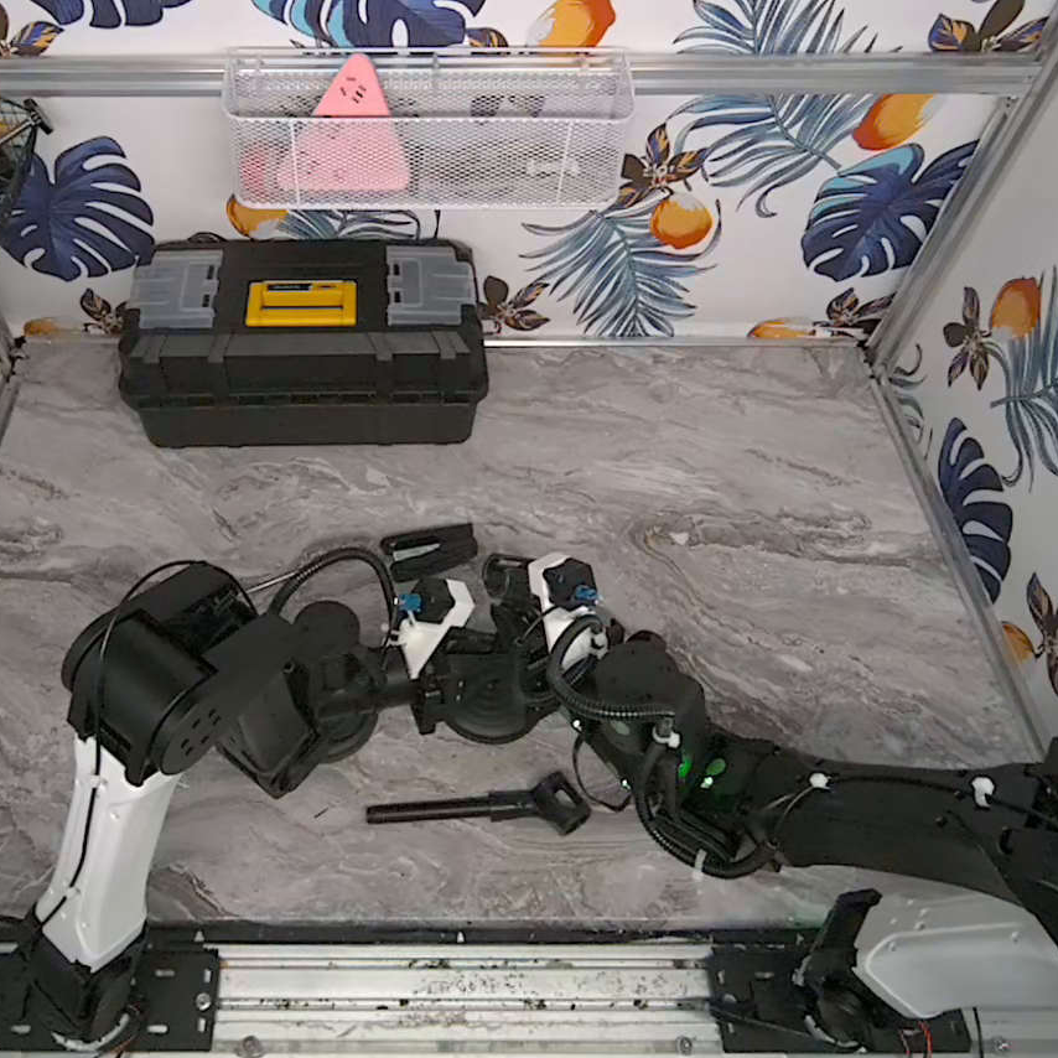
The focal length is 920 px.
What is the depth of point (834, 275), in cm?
120.4
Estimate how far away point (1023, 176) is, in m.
1.010
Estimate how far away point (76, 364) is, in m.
1.222
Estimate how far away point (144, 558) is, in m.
1.037
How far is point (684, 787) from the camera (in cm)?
65.5
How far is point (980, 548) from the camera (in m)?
1.073
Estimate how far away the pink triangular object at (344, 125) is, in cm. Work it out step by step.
Opposite edges: (344, 58), (344, 192)
Actual size ≈ 12.7 cm
Size in pixels = 192 - 58 = 134 px
Depth = focal length × actual size / size in pixels = 920 × 12.7 / 134 = 87.2 cm
